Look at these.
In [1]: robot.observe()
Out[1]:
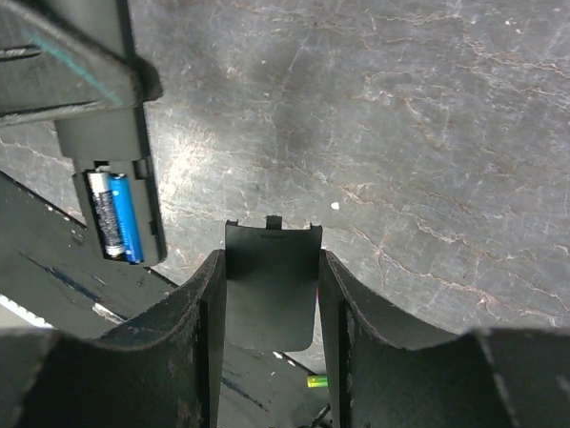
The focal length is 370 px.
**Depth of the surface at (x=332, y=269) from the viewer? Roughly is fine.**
0.12 meters

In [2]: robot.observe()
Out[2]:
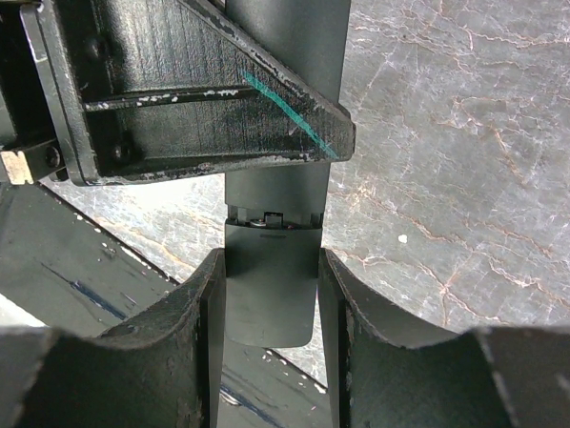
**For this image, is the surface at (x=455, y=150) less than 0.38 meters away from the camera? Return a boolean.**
true

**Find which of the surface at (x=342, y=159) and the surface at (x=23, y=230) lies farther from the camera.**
the surface at (x=23, y=230)

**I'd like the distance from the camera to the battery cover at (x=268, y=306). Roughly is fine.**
0.15 meters

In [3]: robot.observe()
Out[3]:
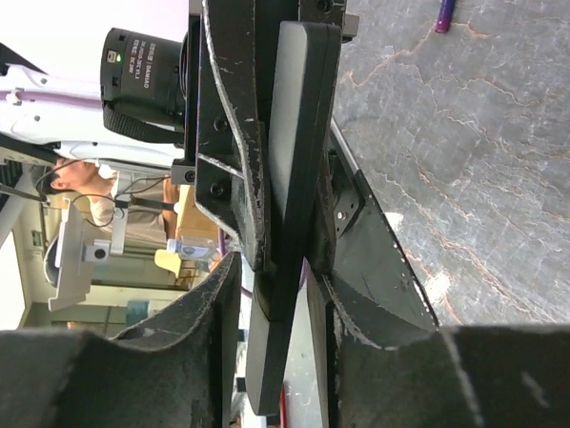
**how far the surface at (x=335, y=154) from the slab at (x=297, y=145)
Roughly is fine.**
0.41 meters

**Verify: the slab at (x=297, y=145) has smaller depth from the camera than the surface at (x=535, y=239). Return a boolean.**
true

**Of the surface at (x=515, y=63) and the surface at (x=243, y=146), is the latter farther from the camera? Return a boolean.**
false

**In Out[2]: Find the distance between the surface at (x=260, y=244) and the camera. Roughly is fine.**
0.14 meters

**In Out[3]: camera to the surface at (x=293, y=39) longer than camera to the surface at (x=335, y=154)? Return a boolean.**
false

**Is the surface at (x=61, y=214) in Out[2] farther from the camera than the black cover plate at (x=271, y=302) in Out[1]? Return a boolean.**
true

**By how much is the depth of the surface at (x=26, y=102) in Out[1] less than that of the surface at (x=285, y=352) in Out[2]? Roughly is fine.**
0.20 meters

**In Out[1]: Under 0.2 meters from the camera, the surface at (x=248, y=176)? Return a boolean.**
false

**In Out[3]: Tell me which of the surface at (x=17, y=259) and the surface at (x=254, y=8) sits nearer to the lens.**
the surface at (x=254, y=8)

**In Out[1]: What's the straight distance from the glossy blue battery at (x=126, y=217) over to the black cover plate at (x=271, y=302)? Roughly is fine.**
0.08 meters

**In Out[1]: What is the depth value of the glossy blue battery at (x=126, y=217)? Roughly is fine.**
0.17 meters

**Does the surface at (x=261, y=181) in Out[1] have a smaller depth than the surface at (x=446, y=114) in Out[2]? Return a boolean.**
false

